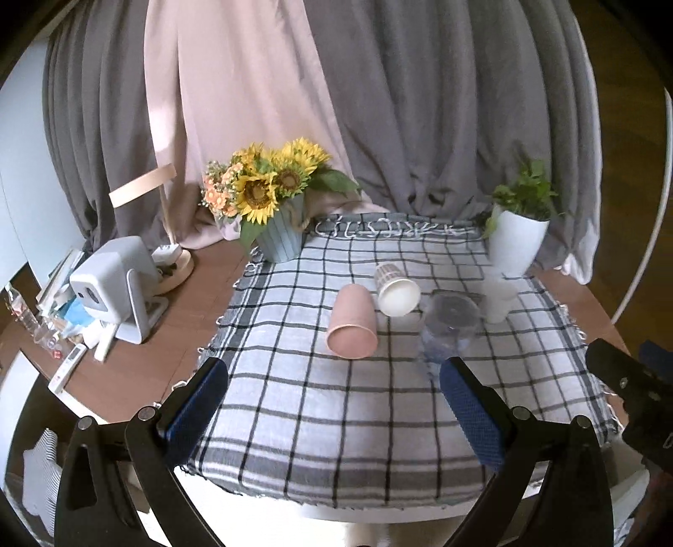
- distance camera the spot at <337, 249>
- 63.9 cm
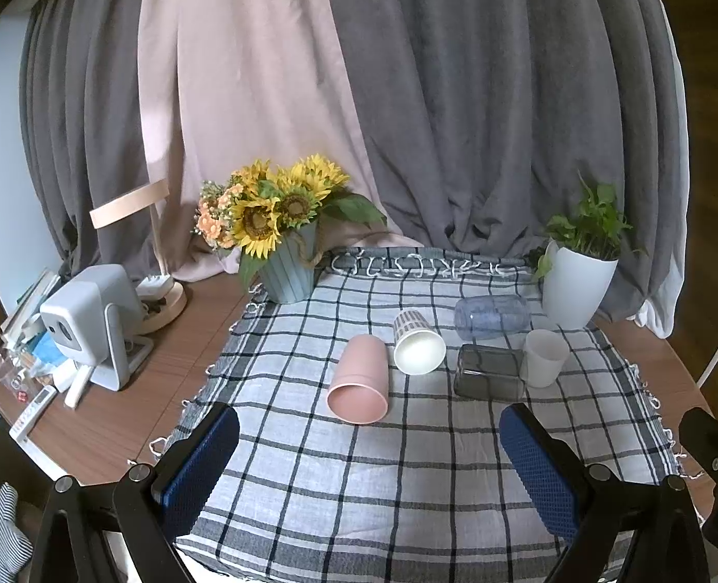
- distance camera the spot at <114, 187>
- 63.1 cm
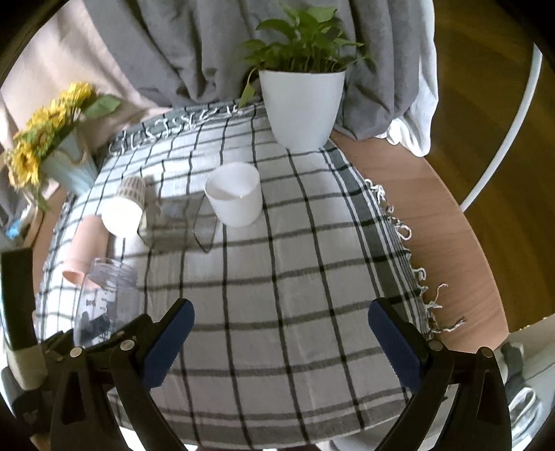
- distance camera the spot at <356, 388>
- 17.4 cm
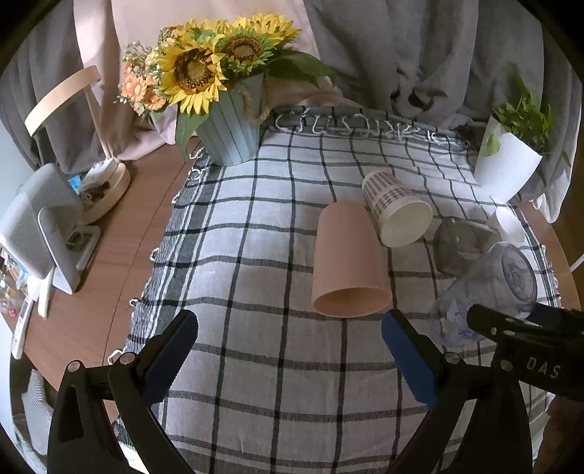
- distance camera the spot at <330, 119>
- 42.1 cm
